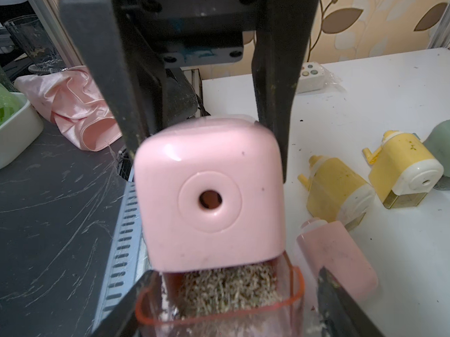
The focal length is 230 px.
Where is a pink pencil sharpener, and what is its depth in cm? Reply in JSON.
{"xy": [206, 166], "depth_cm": 7.2}
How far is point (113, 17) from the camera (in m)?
0.08
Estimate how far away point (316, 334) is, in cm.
7.7
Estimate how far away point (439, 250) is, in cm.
27.8
